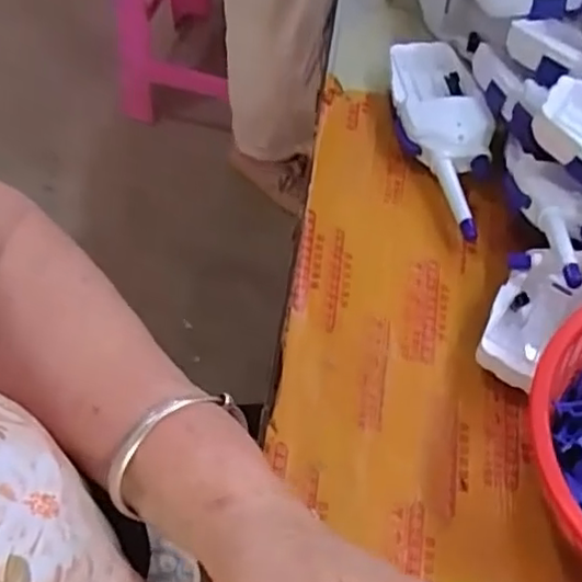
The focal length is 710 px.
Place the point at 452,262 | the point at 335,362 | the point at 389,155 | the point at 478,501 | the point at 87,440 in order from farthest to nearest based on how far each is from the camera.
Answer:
the point at 389,155 > the point at 452,262 > the point at 335,362 > the point at 478,501 > the point at 87,440

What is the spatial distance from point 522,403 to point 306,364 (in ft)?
0.436

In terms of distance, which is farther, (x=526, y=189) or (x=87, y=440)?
(x=526, y=189)

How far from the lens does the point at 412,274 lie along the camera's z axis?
0.463 m

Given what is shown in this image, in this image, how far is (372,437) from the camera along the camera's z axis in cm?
39.8

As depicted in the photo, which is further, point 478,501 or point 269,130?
point 269,130

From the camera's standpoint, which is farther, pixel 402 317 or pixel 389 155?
pixel 389 155

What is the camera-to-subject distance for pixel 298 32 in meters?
1.208

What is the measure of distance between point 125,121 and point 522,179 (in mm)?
1294

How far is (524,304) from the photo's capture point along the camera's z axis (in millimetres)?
420

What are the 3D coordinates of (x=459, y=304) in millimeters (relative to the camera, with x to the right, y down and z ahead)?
(112, 10, 459)

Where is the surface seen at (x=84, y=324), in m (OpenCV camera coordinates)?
(-0.089, 0.018, 0.333)

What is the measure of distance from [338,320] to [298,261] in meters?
0.046

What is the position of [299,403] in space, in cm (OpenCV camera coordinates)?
(0.7, 6.6, 40.6)

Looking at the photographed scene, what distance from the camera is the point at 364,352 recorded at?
1.409 feet

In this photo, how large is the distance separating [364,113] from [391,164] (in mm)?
55

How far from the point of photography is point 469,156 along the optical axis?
19.72 inches

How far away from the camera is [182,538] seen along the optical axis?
0.923 feet

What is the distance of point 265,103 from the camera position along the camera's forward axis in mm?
1351

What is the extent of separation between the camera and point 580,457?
35.8 cm

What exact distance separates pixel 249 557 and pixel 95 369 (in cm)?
11.9

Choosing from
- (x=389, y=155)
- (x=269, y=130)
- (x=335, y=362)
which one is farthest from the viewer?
(x=269, y=130)

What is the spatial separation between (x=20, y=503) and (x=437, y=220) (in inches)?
13.43
